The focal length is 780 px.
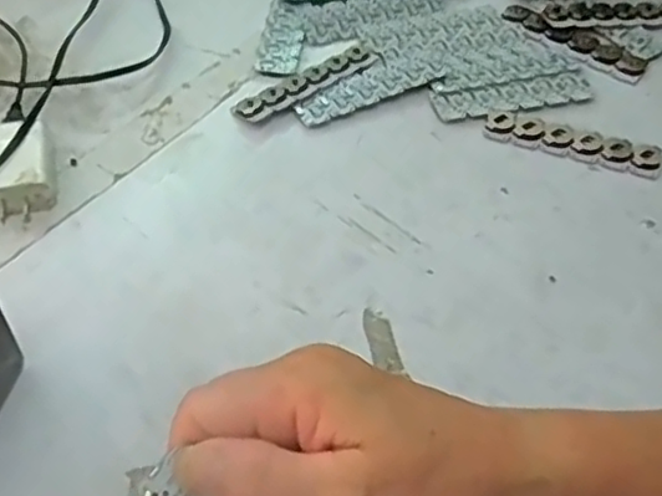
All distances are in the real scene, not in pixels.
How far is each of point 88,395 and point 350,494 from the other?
0.179 metres

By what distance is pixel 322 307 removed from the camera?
409 millimetres

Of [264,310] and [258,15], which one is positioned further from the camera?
[258,15]

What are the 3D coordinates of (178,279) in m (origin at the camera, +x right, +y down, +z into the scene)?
(-0.081, 0.016, 0.411)

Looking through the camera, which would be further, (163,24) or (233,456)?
(163,24)

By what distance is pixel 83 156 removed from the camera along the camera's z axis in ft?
1.541

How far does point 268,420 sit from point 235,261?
0.174 m

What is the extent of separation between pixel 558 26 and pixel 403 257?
239 millimetres

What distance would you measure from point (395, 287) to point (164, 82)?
0.223 meters

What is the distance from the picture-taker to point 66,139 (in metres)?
0.477

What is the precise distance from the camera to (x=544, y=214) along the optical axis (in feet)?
1.492

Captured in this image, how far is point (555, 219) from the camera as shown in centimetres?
45.2

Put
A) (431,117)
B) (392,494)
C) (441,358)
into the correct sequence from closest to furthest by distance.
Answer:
(392,494), (441,358), (431,117)

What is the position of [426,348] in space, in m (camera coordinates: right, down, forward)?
(0.048, 0.051, 0.394)

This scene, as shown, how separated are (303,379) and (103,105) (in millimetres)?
312

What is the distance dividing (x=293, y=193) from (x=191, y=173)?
0.063 meters

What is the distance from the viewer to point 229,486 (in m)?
0.251

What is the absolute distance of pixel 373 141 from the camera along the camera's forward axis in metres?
0.485

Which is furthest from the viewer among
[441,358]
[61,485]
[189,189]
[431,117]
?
[431,117]

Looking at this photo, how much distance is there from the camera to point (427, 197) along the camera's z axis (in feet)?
1.516

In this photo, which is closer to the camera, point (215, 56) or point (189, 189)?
point (189, 189)

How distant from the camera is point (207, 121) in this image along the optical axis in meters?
0.493

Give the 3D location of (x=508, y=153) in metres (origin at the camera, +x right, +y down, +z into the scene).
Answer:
(0.110, -0.059, 0.485)
